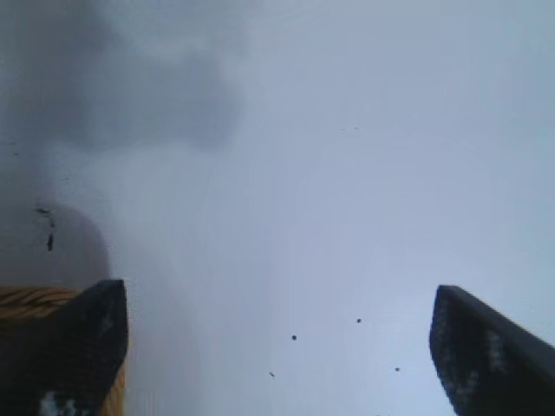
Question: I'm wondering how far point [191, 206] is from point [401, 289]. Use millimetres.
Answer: Straight line: 163 millimetres.

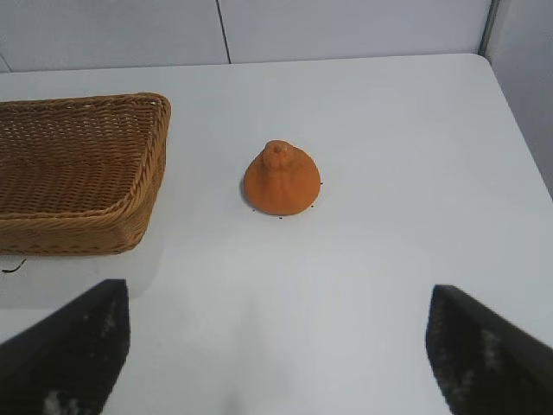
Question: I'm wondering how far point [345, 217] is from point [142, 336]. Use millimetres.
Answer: Straight line: 228 millimetres.

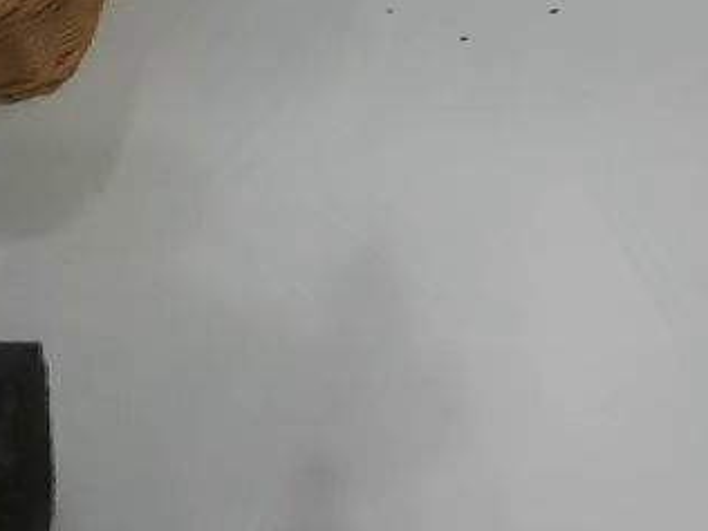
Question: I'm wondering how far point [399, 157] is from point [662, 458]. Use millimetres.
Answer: Straight line: 138 millimetres.

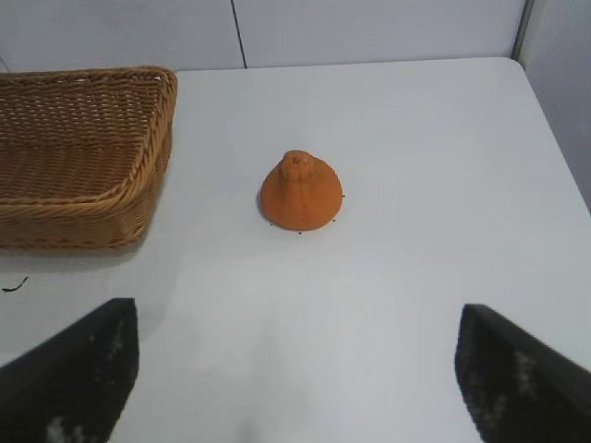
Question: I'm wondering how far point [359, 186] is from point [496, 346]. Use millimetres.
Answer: Straight line: 416 millimetres.

